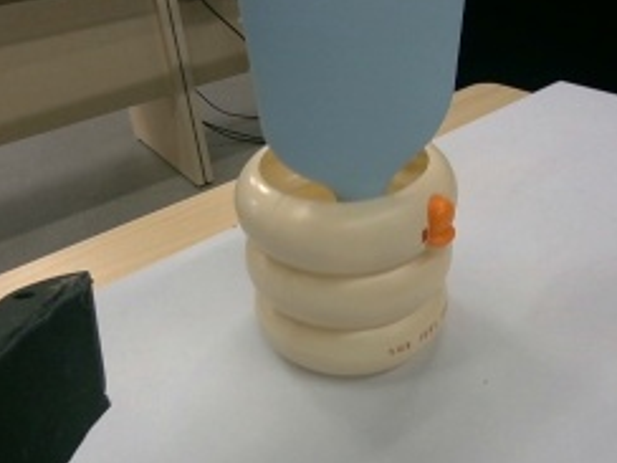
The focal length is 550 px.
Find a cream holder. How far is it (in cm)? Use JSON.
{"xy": [347, 259], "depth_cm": 22.2}
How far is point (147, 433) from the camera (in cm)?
25.5
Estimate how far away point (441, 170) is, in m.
0.242
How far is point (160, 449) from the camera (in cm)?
24.8
